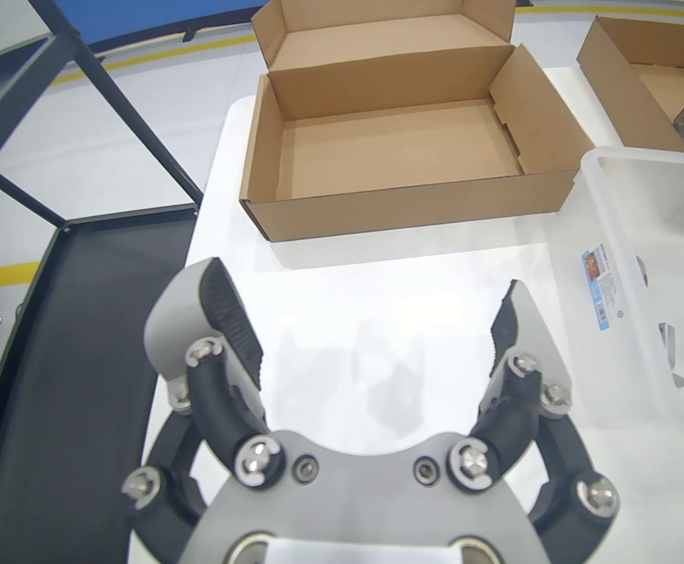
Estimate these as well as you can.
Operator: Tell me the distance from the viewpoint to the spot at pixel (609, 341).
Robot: about 18.5 cm
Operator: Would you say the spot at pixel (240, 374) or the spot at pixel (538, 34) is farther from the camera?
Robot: the spot at pixel (538, 34)
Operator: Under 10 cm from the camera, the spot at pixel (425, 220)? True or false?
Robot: false
